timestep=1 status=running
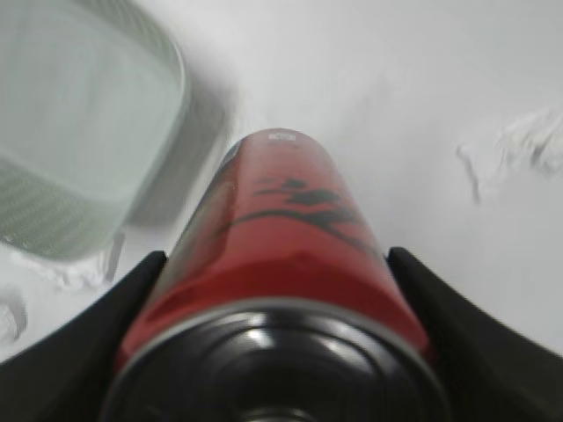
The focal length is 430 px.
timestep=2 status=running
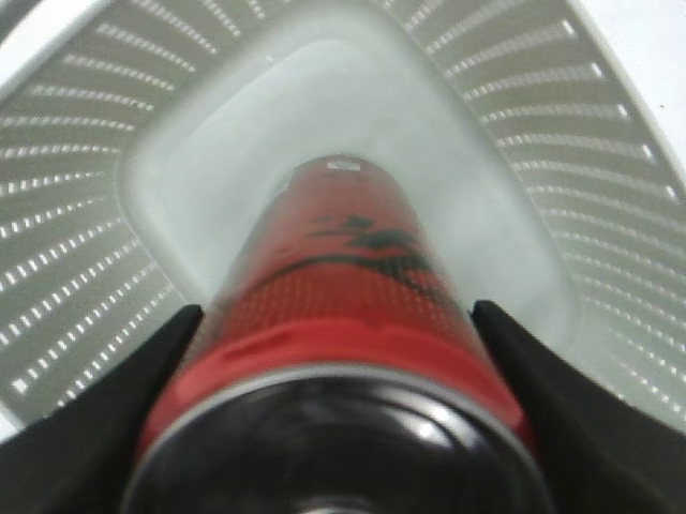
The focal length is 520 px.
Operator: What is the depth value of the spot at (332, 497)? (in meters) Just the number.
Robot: 0.070
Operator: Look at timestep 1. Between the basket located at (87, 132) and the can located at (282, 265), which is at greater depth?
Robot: basket
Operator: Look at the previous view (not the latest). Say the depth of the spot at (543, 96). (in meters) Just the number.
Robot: 0.313
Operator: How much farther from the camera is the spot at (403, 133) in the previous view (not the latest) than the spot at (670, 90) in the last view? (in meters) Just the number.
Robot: 0.126
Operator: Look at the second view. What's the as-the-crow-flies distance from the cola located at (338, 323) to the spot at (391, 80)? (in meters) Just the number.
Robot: 0.130
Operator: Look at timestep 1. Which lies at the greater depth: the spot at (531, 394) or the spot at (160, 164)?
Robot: spot at (160, 164)
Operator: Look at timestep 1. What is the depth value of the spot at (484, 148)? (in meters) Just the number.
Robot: 0.320
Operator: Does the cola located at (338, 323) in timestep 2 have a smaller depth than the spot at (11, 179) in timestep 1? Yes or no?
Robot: yes
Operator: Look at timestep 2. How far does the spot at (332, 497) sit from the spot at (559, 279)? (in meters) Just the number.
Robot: 0.158
